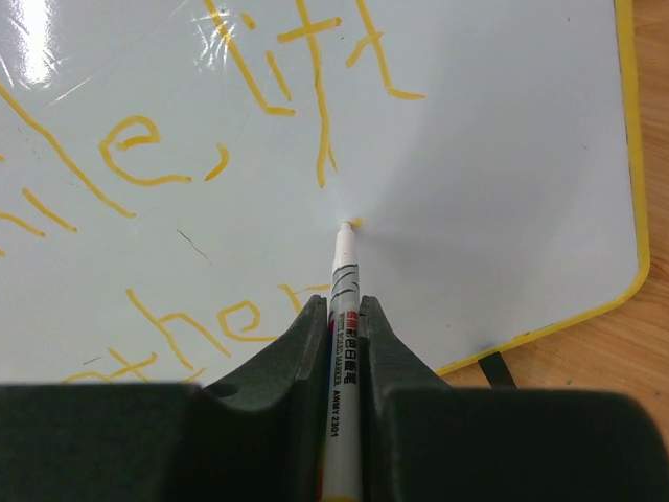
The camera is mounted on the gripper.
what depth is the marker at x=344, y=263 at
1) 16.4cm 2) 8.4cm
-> 1)
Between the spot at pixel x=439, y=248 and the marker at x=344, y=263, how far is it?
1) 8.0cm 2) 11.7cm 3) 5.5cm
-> 3)
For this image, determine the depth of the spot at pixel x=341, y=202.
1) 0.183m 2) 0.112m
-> 1)
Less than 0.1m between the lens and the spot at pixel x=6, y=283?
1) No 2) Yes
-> 1)
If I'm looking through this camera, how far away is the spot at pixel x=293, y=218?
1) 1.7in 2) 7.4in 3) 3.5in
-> 2)
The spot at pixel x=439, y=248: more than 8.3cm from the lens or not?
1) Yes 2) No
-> 1)
